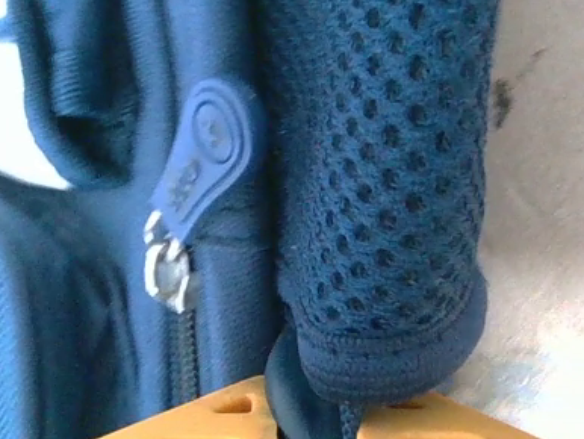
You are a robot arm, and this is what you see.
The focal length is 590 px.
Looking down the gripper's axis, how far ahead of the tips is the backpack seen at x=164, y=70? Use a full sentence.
The along-axis distance from the fingertips to the backpack seen at x=164, y=70 works out to 35 millimetres.
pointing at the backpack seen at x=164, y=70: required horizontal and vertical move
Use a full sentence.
Depth aside, aligning with the backpack seen at x=164, y=70 needs a move of 29 millimetres left and 46 millimetres up.
